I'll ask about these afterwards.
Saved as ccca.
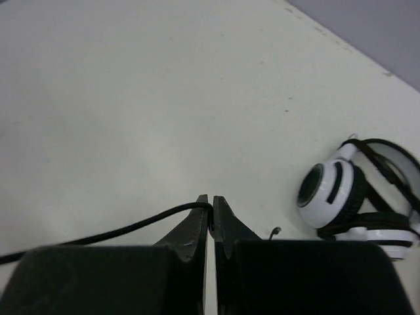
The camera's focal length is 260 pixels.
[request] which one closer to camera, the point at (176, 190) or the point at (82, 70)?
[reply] the point at (176, 190)
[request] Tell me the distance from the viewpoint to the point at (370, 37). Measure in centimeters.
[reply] 46.5 centimeters
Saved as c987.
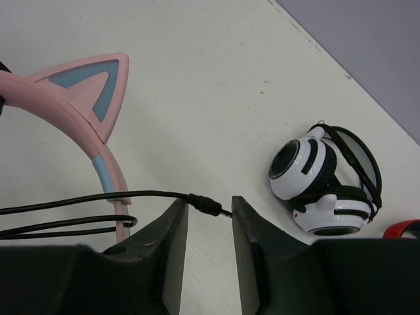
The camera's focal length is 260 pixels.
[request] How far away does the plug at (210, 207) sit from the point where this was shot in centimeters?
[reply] 14.1 centimeters
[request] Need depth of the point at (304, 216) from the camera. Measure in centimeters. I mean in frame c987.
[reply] 33.7 centimeters
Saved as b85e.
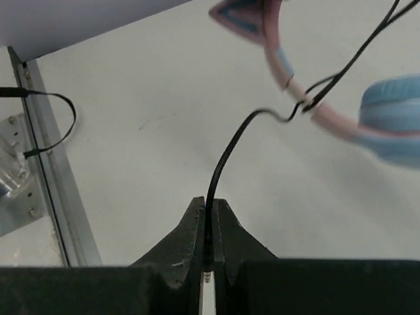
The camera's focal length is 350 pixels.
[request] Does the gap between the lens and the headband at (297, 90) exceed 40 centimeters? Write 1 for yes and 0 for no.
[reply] 0
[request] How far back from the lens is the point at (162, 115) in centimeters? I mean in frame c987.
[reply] 39.3 centimeters
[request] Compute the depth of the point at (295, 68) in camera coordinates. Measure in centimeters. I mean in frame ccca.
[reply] 47.7 centimeters
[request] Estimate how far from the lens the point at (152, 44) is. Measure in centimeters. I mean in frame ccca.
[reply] 48.7 centimeters
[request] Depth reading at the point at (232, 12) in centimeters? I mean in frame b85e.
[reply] 23.9 centimeters
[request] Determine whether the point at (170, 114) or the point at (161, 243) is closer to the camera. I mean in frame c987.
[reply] the point at (161, 243)
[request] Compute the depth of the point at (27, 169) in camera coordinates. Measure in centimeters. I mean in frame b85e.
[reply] 47.8 centimeters
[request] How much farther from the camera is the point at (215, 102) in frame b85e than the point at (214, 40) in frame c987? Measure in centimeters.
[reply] 7.4 centimeters
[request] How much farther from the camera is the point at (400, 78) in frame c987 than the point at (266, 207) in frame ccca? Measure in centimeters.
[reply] 9.0 centimeters
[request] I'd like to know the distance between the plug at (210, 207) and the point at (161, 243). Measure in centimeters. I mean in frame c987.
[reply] 6.2 centimeters
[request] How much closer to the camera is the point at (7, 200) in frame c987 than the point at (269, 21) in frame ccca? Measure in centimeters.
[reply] 21.3 centimeters
